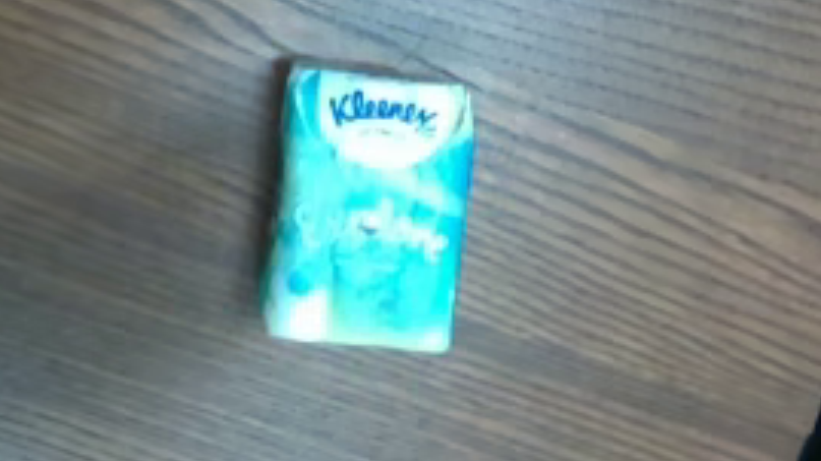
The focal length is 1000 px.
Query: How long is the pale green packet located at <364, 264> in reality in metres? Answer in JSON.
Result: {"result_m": 0.074}
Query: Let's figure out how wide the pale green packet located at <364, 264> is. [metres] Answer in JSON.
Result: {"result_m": 0.049}
